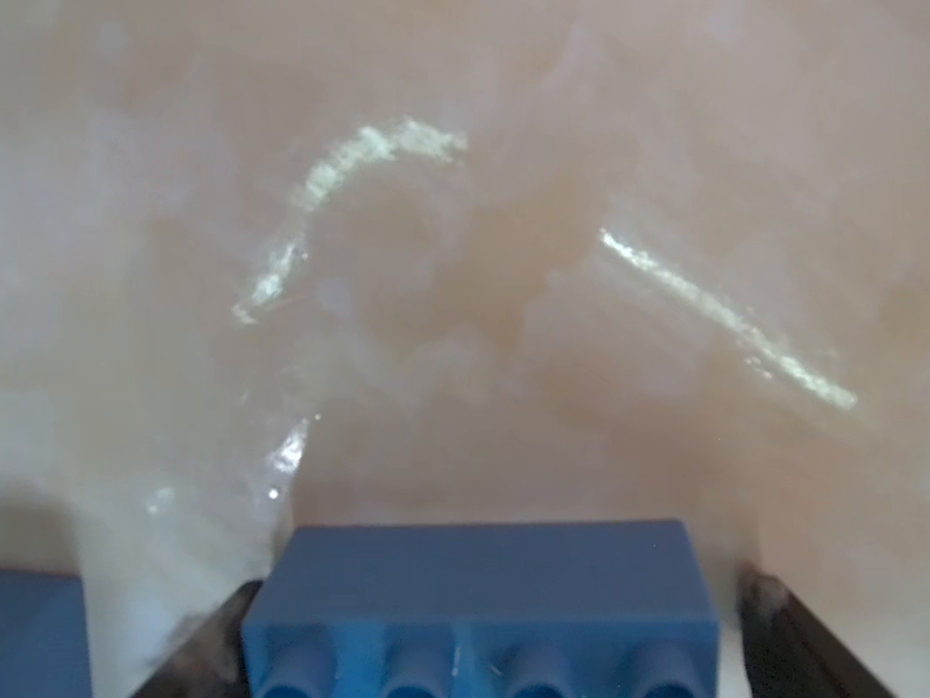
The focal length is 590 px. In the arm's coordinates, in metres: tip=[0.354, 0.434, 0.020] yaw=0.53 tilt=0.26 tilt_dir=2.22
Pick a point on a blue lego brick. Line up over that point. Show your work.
Blue lego brick: pixel (482, 647)
Spot straight below the gripper: (497, 627)
Error right in the image ≈ -0.001 m
Error up in the image ≈ 0.011 m (measured in the arm's xy plane; from this camera angle, the point appears below the landing spot)
Image right, in the arm's axes = (cos(yaw), sin(yaw)) = (cos(0.53), sin(0.53)) = (0.863, 0.506)
Image up, in the arm's axes = (-sin(yaw), cos(yaw)) = (-0.506, 0.863)
Move = error right × image right + error up × image up = -0.001 × (0.863, 0.506) + 0.011 × (-0.506, 0.863) = (-0.006, 0.009) m
Goal = tip + move = (0.354, 0.434) + (-0.006, 0.009) = (0.348, 0.443) m
Length of the move = √((-0.006)² + 0.009²) = 0.011 m
Already lined up (within 0.02 m)? 0.011 < 0.02, so yes
